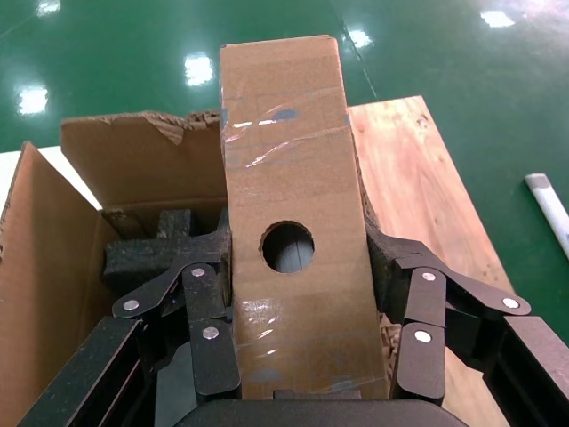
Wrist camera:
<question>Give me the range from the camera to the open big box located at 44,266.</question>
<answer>Around 35.8 centimetres.</answer>
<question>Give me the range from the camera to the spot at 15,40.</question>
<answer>Around 168.5 centimetres.</answer>
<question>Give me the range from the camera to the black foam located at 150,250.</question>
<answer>Around 45.6 centimetres.</answer>
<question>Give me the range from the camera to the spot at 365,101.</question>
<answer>Around 158.4 centimetres.</answer>
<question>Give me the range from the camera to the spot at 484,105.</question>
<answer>Around 160.2 centimetres.</answer>
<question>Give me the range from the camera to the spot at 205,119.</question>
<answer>Around 37.4 centimetres.</answer>
